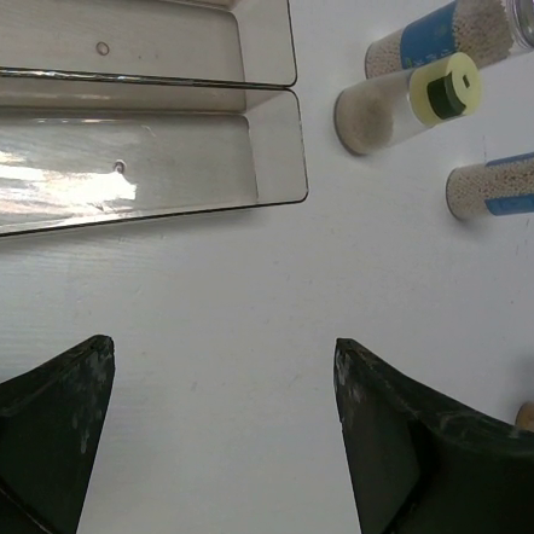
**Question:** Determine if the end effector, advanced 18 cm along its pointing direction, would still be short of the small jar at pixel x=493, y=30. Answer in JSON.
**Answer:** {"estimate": true}

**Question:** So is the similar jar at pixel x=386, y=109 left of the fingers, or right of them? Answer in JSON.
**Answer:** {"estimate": "right"}

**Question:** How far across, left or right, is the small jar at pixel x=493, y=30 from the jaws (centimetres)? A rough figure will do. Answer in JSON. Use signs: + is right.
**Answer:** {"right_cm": 19}

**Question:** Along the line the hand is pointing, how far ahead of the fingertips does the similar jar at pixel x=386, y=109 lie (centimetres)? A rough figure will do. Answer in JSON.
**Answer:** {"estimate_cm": 28}

